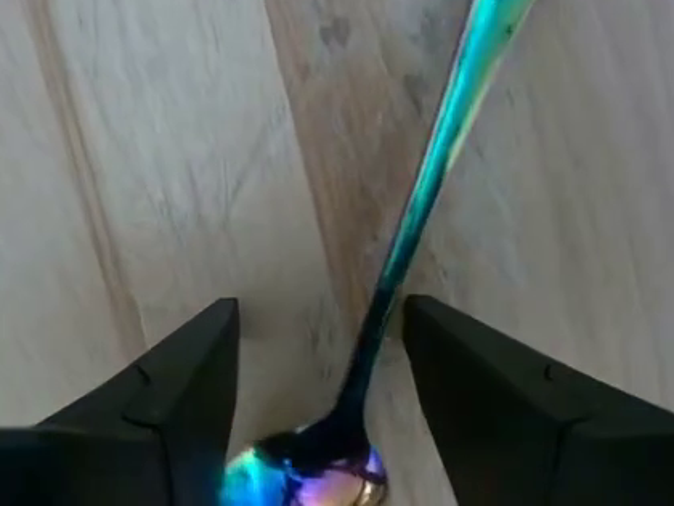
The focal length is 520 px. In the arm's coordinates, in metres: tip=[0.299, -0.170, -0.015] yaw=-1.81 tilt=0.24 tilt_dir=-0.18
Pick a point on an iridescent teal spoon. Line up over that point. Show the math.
Iridescent teal spoon: pixel (435, 169)
Going straight down, the gripper lands at: (318, 313)
Error right in the picture ≈ 0.020 m
Error up in the picture ≈ 0.031 m
Picture right, in the arm's axes = (cos(yaw), sin(yaw)) = (cos(-1.81), sin(-1.81)) = (-0.237, -0.972)
Picture up, in the arm's axes = (-sin(yaw), cos(yaw)) = (0.972, -0.237)
Move = error right × picture right + error up × picture up = 0.020 × (-0.237, -0.972) + 0.031 × (0.972, -0.237) = (0.025, -0.027) m
Target = tip + move = (0.299, -0.170) + (0.025, -0.027) = (0.324, -0.197) m
Distance to move = √(0.025² + (-0.027)²) = 0.037 m
Lined up already (within 0.02 m)? 0.037 ≥ 0.02, so no
